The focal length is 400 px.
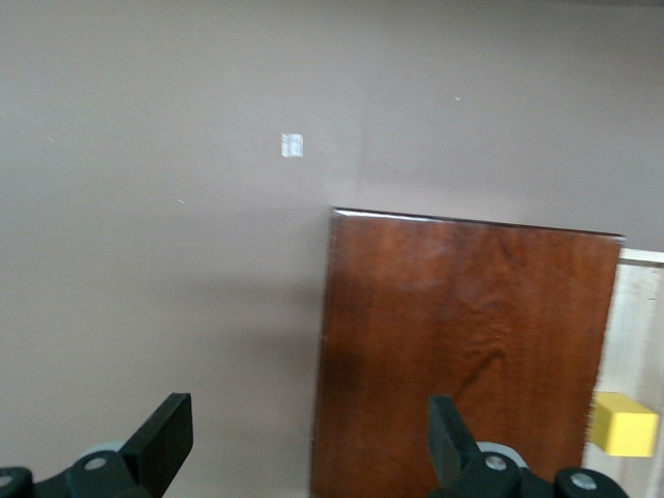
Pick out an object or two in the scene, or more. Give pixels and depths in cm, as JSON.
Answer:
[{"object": "box", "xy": [457, 352], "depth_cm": 35.8}, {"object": "block", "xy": [623, 426], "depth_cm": 42.3}]

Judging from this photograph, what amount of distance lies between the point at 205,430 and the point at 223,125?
0.430 metres

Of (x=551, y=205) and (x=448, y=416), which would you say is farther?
(x=551, y=205)

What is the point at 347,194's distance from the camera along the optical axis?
54.6 centimetres

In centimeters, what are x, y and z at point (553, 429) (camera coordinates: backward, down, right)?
(-37.1, 16.3, 20.3)

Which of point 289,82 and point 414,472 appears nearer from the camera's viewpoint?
point 414,472

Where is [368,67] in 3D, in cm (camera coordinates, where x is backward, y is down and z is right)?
(-52.7, -24.4, 4.4)

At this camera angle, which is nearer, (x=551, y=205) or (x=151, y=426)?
(x=151, y=426)

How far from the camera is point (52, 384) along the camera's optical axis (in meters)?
0.563

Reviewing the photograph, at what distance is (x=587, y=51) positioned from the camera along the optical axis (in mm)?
534

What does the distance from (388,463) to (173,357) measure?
34.2 cm

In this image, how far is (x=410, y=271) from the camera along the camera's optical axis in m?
0.347

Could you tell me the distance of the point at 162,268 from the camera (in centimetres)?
54.9

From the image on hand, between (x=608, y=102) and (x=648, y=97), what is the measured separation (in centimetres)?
5.6

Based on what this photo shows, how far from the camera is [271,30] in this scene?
0.516 meters

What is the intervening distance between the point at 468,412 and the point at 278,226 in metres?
0.325

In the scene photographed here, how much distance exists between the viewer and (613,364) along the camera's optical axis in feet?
1.532

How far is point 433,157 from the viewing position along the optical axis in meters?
0.545
